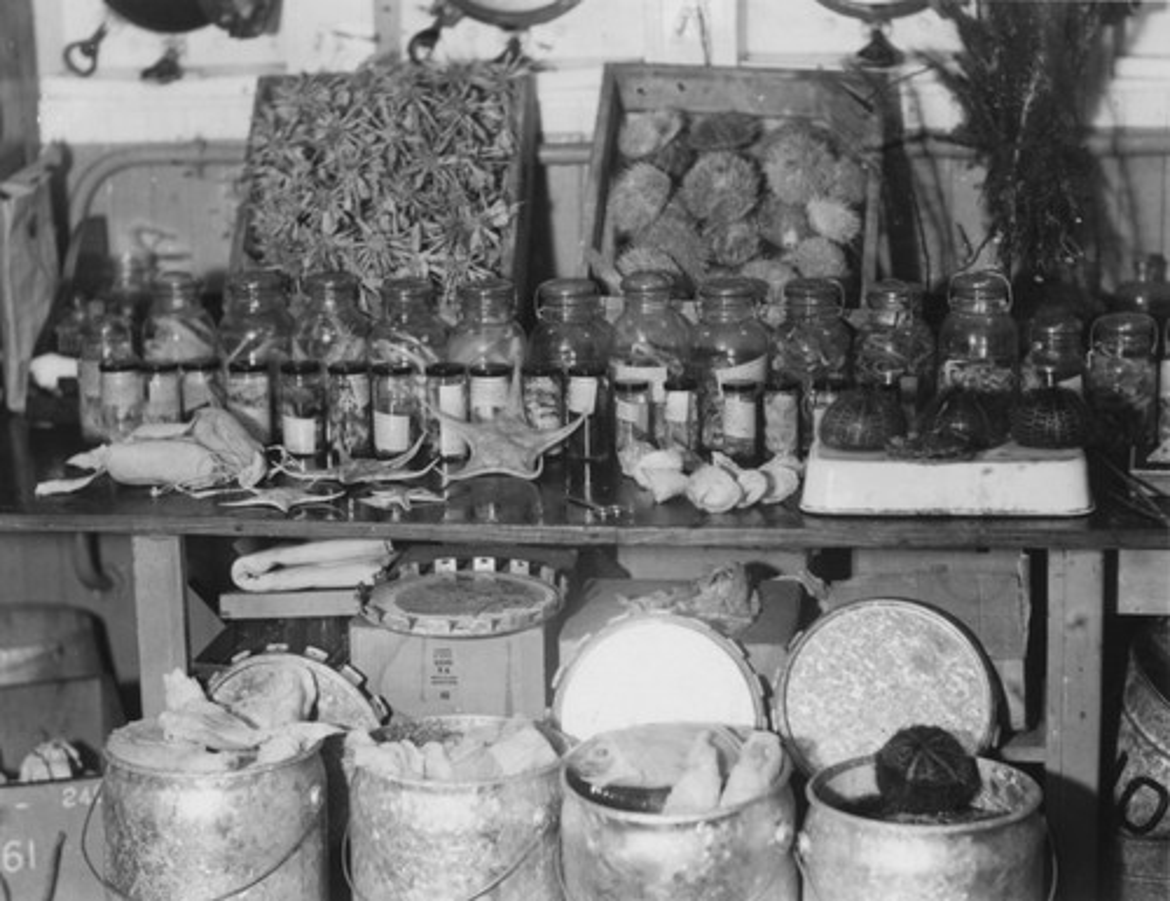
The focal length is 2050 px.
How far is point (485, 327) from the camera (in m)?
5.41
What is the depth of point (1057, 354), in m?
5.31
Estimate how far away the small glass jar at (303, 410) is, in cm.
518.8
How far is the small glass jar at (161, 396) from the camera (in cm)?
527.3
